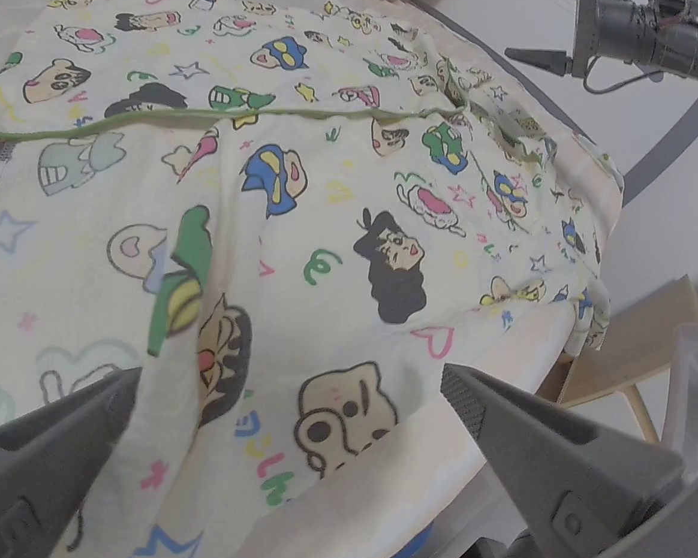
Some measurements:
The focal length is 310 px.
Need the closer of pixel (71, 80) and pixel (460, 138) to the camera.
The closer one is pixel (71, 80).
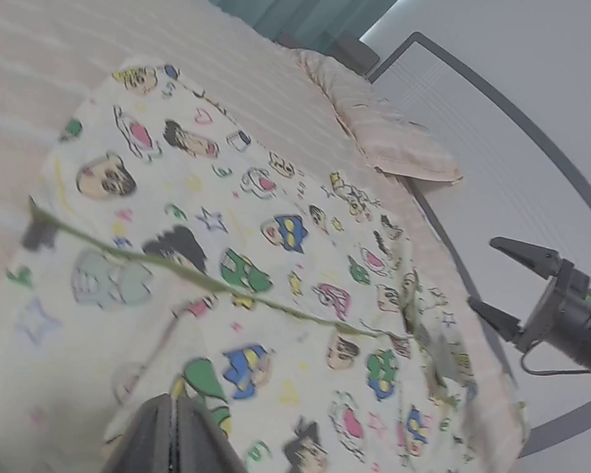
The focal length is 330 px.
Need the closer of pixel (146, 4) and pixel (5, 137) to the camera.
The closer one is pixel (5, 137).
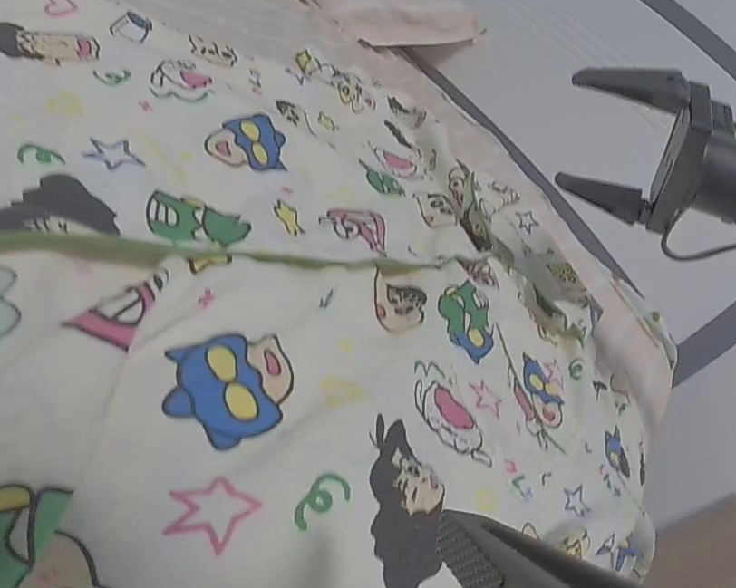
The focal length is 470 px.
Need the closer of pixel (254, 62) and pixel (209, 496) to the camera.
The closer one is pixel (209, 496).
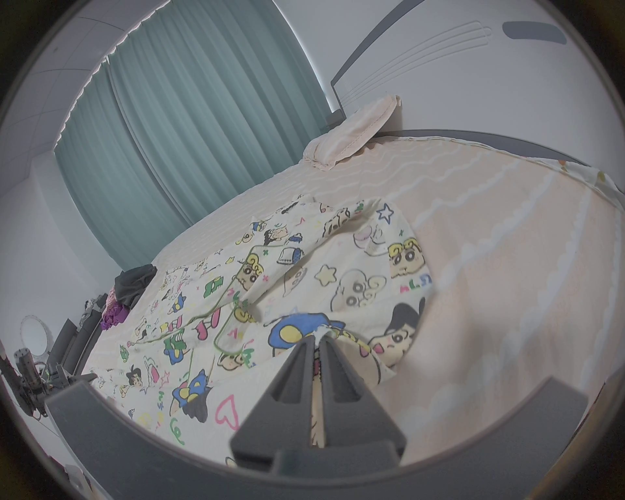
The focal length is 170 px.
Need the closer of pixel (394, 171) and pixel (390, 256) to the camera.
The closer one is pixel (390, 256).
